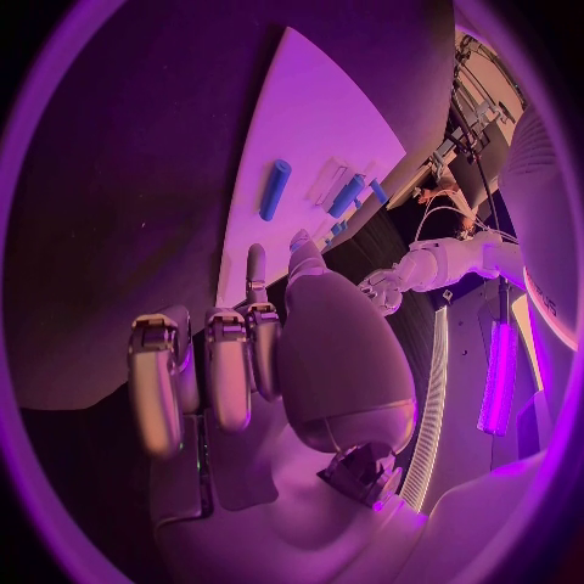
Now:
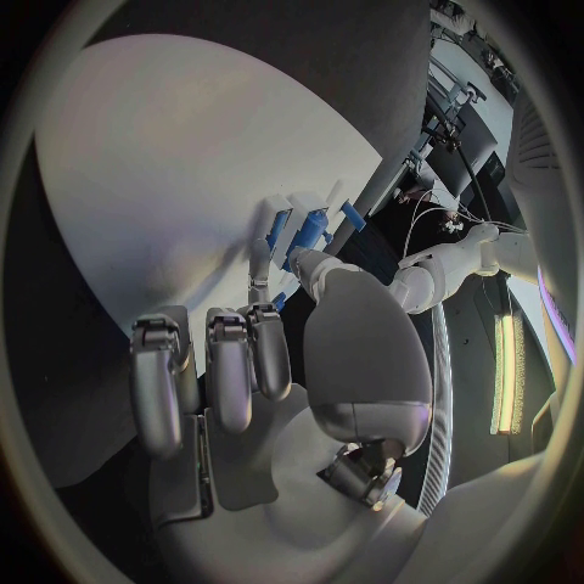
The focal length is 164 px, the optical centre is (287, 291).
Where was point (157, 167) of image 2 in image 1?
[303, 112]
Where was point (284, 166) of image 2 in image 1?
[347, 139]
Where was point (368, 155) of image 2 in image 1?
[393, 146]
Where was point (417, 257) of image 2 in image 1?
[426, 243]
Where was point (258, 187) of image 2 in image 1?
[332, 147]
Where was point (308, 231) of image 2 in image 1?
[351, 188]
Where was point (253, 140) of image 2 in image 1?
[339, 119]
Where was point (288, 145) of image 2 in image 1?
[352, 128]
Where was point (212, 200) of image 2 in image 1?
[312, 143]
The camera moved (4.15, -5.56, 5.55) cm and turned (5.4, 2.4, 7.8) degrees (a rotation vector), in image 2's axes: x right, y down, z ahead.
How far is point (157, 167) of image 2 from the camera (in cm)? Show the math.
Match in image 1: (303, 112)
Lens distortion: too large to triangulate
Estimated depth ≈ 4.2 cm
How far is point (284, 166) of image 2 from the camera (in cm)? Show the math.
Match in image 1: (347, 139)
Lens distortion: too large to triangulate
Estimated depth ≈ 9.4 cm
